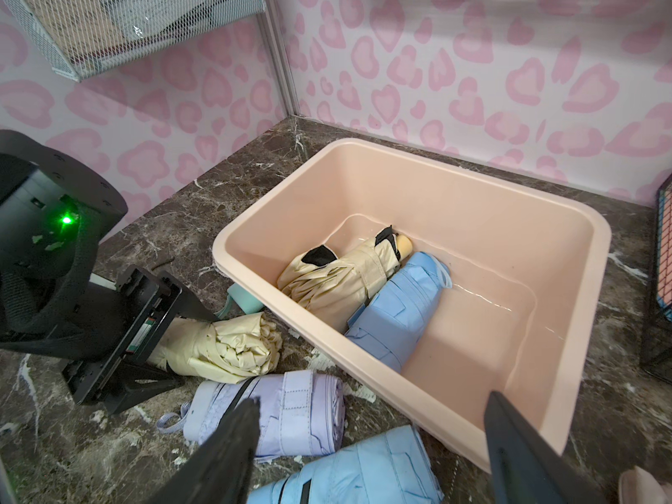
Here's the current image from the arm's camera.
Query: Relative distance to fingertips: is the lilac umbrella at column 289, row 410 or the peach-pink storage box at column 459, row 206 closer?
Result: lilac umbrella
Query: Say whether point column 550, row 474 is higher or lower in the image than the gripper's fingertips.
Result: lower
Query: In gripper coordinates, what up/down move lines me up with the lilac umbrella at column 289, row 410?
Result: down: 15.4 cm
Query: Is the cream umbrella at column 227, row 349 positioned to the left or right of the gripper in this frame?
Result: left
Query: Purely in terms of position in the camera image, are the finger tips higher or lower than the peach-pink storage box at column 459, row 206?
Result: lower
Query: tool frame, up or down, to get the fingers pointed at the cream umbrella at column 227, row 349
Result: down
